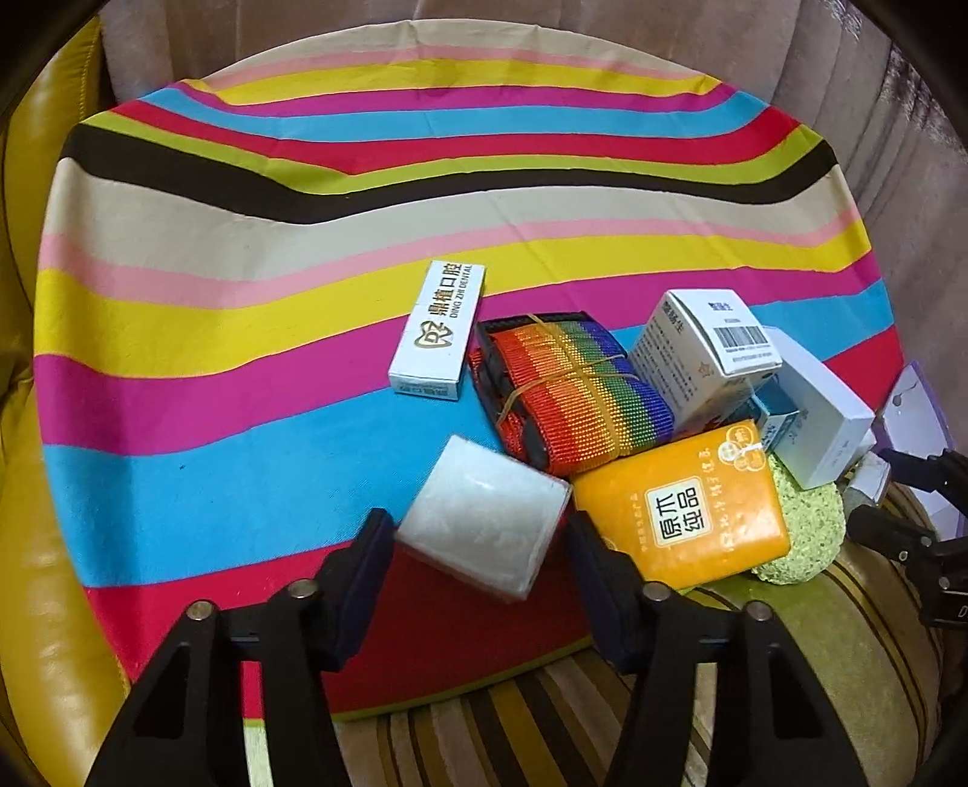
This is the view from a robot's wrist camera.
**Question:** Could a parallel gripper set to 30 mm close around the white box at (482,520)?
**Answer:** nope

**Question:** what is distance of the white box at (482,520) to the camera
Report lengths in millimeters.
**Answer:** Roughly 108 mm from the viewpoint.

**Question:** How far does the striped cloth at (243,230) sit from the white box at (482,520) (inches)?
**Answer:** Close to 9.7 in.

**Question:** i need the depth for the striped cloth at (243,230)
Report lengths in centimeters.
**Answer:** It's 19.8 cm away.

